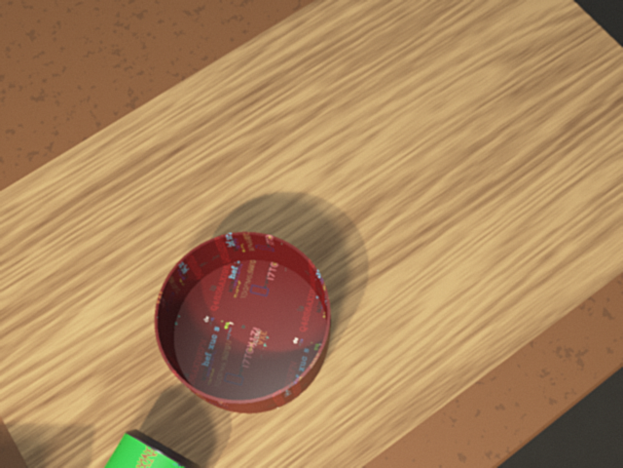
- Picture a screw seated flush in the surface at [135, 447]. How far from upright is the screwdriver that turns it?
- 24°
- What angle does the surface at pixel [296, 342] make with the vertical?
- 90°
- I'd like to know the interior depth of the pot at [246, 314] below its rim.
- 45 millimeters
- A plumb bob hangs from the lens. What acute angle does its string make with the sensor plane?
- 68°
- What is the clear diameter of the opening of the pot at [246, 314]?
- 104 millimeters
